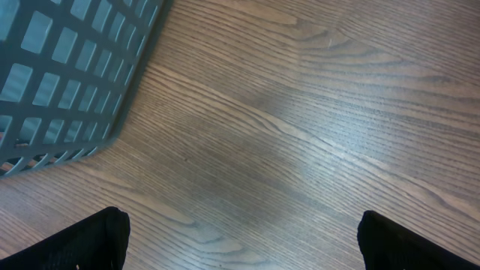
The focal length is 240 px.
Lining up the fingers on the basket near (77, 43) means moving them 0.13 metres to the left and 0.05 metres up.
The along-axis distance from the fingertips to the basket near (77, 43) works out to 0.13 metres.
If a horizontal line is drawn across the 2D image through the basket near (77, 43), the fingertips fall below it.
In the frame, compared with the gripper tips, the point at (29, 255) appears lower.
